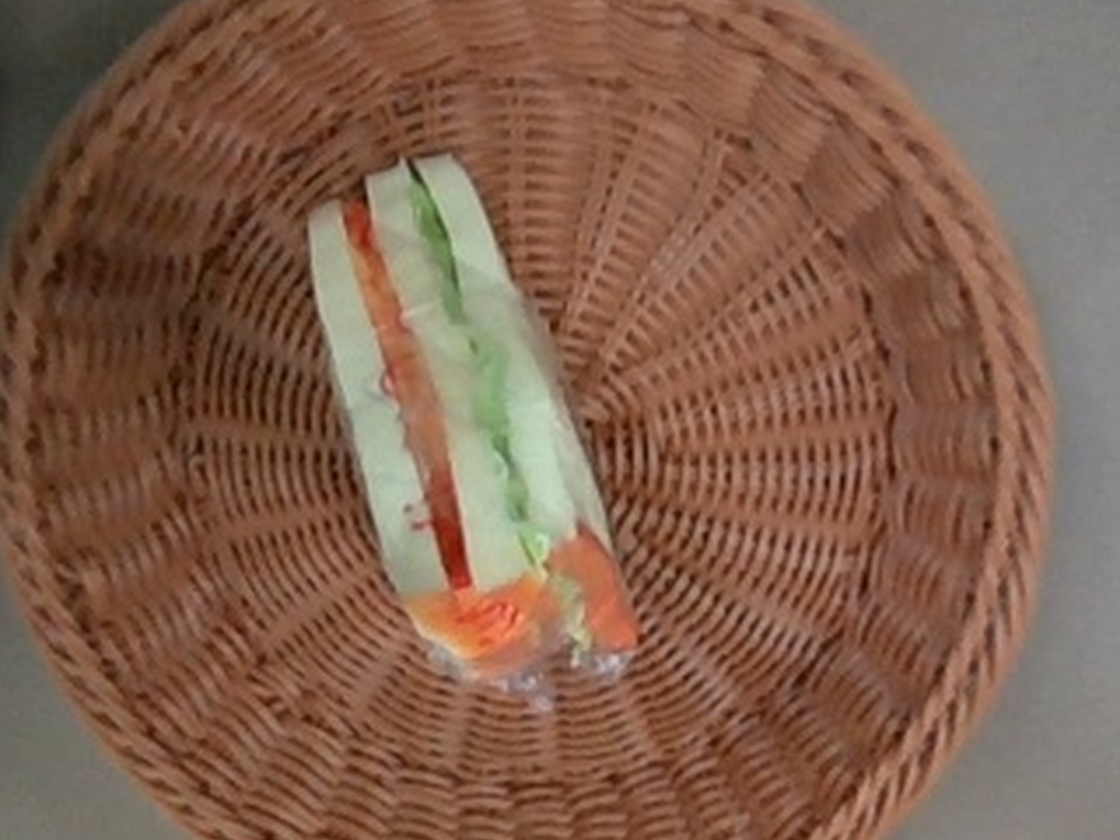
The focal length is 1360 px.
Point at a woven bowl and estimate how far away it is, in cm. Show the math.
Pixel: (845, 355)
Opposite edges: (133, 48), (901, 815)
Size in pixels = √((901 − 133)² + (815 − 48)²) = 1085 px
True size ≈ 29.1 cm
Depth = focal length × true size ÷ size in pixels = 1360 × 29.1 ÷ 1085 = 36.5 cm
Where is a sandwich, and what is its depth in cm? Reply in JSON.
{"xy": [460, 467], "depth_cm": 34.5}
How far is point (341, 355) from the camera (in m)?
0.360
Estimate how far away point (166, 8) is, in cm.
39.2
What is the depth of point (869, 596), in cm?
40.9
